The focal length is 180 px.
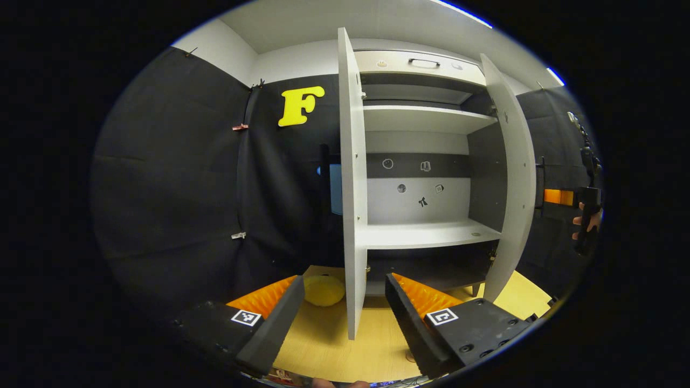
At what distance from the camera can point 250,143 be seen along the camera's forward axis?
894mm

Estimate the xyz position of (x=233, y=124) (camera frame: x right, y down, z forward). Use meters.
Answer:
(-0.656, -0.486, 0.773)

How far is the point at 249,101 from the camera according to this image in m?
0.859

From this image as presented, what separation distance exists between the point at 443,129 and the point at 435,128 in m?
0.047

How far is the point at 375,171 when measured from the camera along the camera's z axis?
0.756 m

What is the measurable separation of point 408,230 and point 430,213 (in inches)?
8.29

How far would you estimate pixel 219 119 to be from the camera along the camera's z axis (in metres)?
0.658

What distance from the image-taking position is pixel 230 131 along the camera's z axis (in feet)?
2.508

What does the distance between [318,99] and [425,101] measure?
0.610 metres

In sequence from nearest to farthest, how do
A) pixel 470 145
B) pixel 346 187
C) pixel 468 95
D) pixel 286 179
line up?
pixel 346 187, pixel 468 95, pixel 470 145, pixel 286 179

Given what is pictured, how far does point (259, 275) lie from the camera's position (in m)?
0.934

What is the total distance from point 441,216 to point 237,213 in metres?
1.105

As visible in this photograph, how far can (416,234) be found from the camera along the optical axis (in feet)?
1.851

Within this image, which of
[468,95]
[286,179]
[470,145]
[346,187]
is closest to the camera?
[346,187]

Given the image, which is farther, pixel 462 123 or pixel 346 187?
pixel 462 123

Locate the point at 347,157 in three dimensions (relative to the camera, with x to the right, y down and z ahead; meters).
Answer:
(0.004, -0.055, 0.208)

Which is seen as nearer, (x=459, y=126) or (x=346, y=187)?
(x=346, y=187)

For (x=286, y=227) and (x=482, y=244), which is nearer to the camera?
(x=482, y=244)

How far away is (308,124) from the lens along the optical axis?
0.896 metres

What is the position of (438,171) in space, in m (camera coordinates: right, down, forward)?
(0.435, -0.136, 0.706)

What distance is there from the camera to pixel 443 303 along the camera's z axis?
8.2 cm

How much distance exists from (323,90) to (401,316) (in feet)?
3.803

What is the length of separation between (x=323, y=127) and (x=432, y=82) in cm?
63.4
